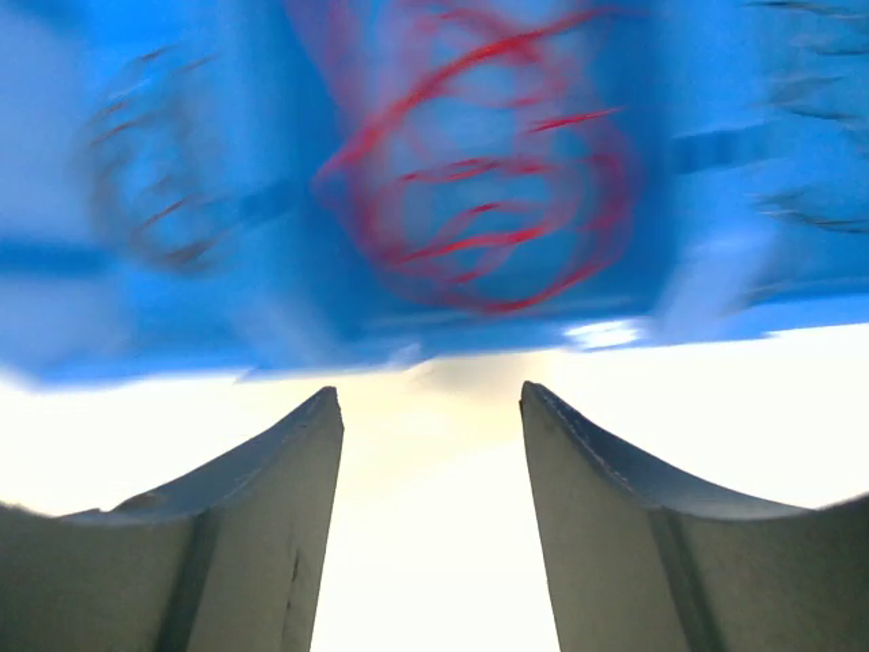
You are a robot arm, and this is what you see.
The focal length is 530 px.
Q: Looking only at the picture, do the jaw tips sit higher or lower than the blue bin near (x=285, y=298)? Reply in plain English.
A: In the picture, the jaw tips appear lower than the blue bin near (x=285, y=298).
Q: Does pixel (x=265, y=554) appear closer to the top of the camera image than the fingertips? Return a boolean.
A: False.
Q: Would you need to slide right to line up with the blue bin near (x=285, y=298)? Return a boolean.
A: false
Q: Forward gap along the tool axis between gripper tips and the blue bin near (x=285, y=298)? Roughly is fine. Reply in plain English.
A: Around 6 centimeters forward.
